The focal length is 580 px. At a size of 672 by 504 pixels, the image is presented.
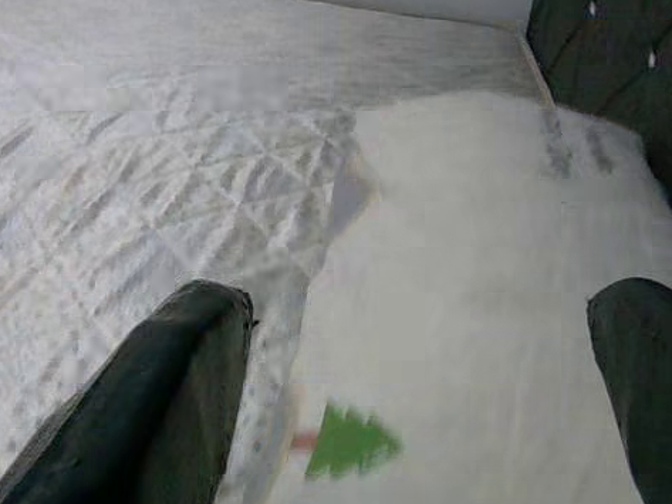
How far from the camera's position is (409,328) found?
0.313 meters

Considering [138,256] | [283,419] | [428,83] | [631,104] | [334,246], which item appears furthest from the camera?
[428,83]

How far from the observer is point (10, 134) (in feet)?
2.346

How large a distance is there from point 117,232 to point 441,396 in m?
0.414

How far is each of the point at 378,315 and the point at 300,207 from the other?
13.05 inches

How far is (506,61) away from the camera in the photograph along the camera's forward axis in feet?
3.549

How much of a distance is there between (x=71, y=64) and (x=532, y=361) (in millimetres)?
853

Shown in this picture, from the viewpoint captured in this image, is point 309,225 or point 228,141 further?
point 228,141

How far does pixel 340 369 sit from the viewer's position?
12.24 inches

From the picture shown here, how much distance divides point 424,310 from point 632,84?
19.79 inches

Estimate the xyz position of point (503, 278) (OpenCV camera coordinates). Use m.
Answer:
(0.096, 0.015, 0.322)

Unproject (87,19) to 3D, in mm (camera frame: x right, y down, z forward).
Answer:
(-436, -411, 1057)

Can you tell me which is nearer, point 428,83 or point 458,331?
point 458,331

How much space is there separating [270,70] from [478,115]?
525mm

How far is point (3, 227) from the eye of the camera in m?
0.572

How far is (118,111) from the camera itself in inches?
30.96

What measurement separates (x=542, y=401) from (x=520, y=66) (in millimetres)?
943

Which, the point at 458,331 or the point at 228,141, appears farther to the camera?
the point at 228,141

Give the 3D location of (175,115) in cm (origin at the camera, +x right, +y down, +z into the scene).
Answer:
(-21.3, -18.2, 79.0)

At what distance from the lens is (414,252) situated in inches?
14.25

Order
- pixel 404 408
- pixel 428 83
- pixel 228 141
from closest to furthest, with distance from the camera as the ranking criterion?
pixel 404 408 → pixel 228 141 → pixel 428 83

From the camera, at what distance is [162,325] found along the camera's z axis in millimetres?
80

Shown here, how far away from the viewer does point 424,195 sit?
1.341 ft
